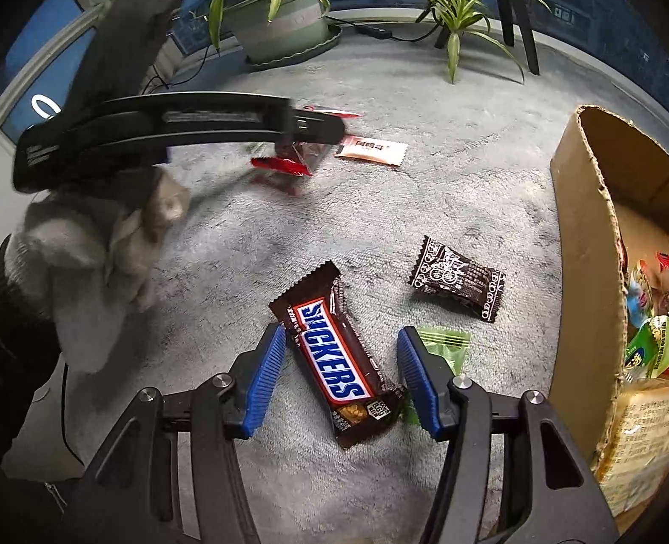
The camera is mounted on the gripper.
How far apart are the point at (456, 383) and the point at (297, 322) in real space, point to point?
0.083 m
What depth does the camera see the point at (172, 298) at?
0.172 m
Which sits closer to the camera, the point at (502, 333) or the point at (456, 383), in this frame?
the point at (456, 383)
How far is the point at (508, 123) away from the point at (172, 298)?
0.305 m
